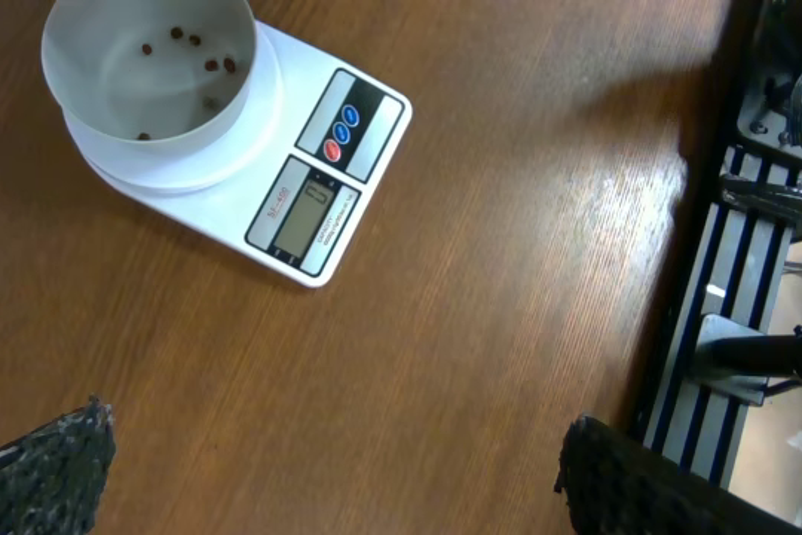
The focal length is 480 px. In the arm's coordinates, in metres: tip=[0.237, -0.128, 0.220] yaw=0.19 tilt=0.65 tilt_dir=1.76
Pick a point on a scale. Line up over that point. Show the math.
Scale: pixel (271, 192)
Spot straight below the gripper: (341, 384)
Gap right in the image: about -0.048 m
Gap up in the image: about 0.125 m
Image right, in the arm's axes = (cos(yaw), sin(yaw)) = (cos(0.19), sin(0.19)) = (0.982, 0.189)
Image up, in the arm's axes = (-sin(yaw), cos(yaw)) = (-0.189, 0.982)
Move = gap right * image right + gap up * image up = -0.048 * (0.982, 0.189) + 0.125 * (-0.189, 0.982) = (-0.071, 0.114) m
New position = tip + move = (0.237, -0.128) + (-0.071, 0.114) = (0.166, -0.014) m
Length of the move = sqrt((-0.071)^2 + 0.114^2) = 0.134 m
Lined up before moving (within 0.02 m)? 0.134 >= 0.02, so no
